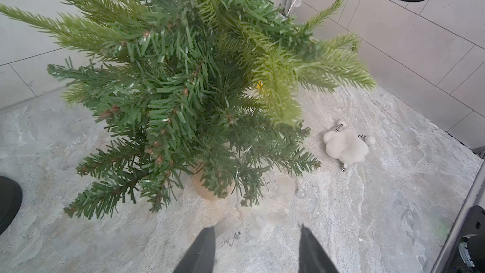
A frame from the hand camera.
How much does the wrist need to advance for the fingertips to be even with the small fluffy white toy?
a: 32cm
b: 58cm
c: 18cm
a: 32cm
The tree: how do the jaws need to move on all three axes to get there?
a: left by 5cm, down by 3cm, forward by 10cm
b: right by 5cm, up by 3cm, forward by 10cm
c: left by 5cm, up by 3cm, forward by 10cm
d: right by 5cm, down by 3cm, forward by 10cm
c: left by 5cm, up by 3cm, forward by 10cm
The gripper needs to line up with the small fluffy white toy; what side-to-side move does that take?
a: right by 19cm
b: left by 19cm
a: right by 19cm
